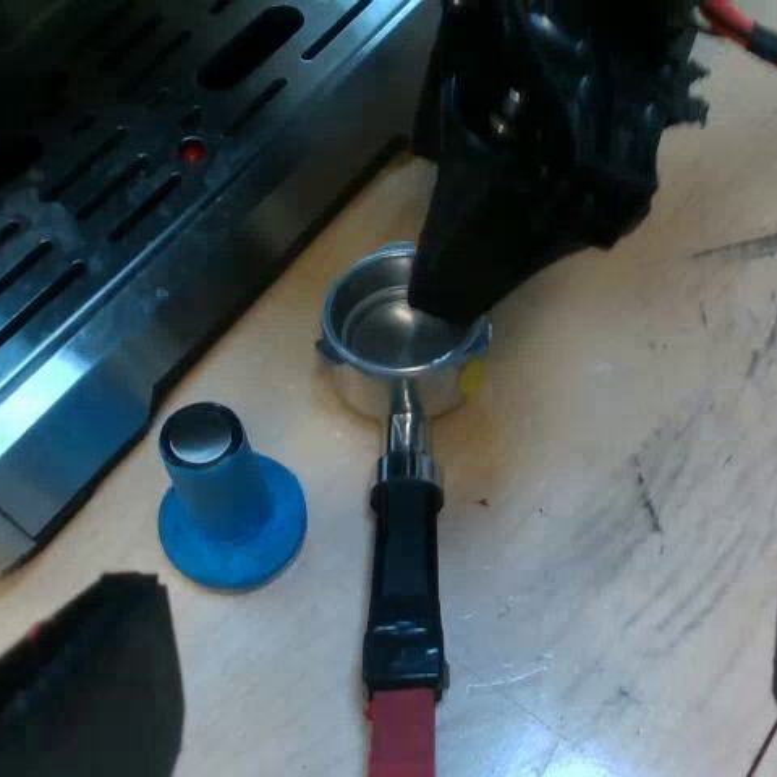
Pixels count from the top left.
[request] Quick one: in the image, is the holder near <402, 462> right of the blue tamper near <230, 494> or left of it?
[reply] Right.
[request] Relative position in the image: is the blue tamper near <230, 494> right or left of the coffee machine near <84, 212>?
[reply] Right.
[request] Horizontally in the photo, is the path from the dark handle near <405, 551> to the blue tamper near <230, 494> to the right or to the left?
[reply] Left.
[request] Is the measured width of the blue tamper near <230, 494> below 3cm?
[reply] Nope.
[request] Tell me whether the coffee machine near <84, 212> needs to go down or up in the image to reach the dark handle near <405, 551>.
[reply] Down.
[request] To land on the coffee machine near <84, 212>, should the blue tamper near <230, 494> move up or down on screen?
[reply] Up.
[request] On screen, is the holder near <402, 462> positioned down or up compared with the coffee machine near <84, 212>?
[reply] Down.
